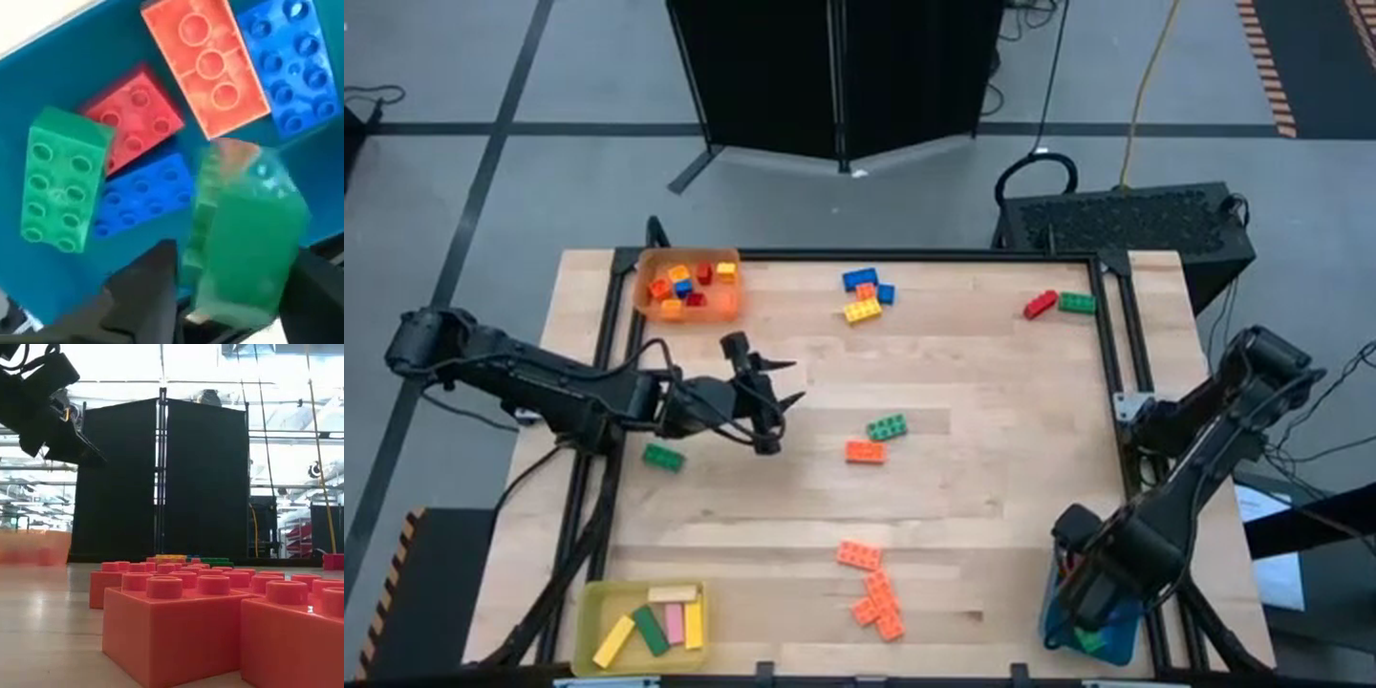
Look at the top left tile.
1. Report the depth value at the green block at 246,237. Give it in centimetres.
8.2 cm
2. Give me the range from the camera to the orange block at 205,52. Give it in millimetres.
157 mm
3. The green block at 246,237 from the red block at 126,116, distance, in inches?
4.4 in
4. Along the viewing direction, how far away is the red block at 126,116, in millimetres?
180 mm
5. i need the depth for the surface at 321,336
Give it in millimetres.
75 mm
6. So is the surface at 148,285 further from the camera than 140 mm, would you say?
nope
